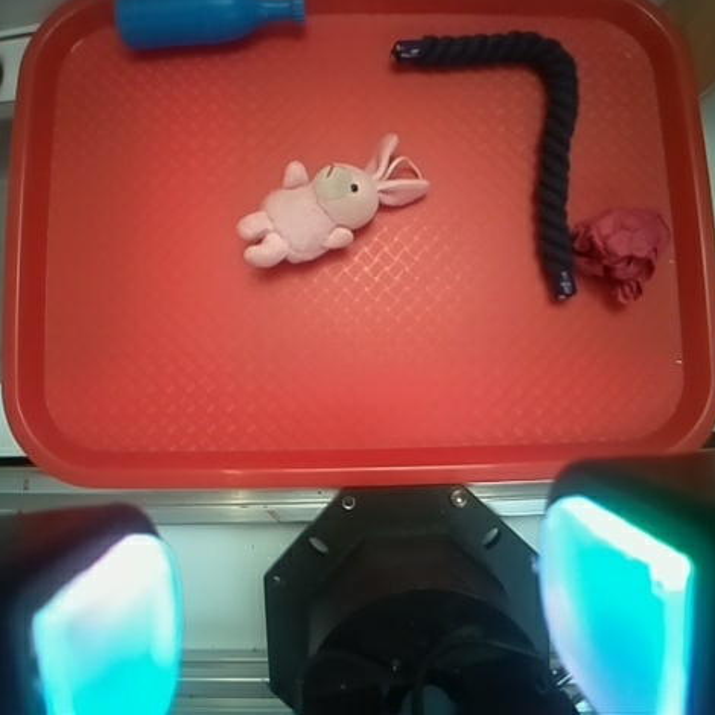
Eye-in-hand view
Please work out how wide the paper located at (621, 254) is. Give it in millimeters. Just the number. 48
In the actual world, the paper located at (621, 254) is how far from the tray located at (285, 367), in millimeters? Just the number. 193
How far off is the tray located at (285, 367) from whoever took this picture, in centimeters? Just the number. 29.0
